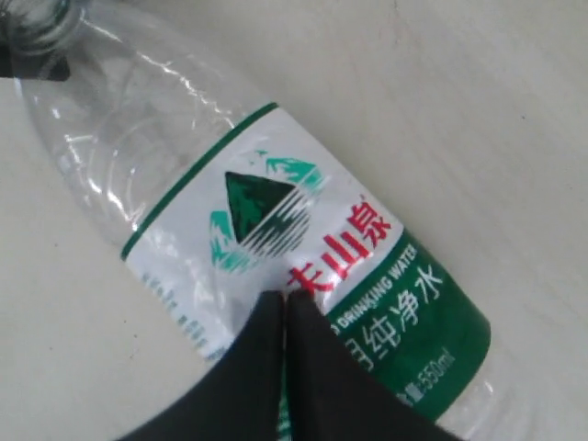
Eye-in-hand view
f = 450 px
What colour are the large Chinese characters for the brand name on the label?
Red

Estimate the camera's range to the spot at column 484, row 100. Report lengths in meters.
Estimated at 0.143 m.

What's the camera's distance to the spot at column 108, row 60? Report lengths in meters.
The camera is 0.167 m from the spot at column 108, row 60.

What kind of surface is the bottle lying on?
A plain, pale surface

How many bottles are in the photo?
There is one bottle.

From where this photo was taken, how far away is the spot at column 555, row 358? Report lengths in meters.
That's 0.149 m.

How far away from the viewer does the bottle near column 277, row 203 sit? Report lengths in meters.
The bottle near column 277, row 203 sits about 0.127 m away.

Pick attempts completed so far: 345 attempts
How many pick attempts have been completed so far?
345 attempts have been completed so far.

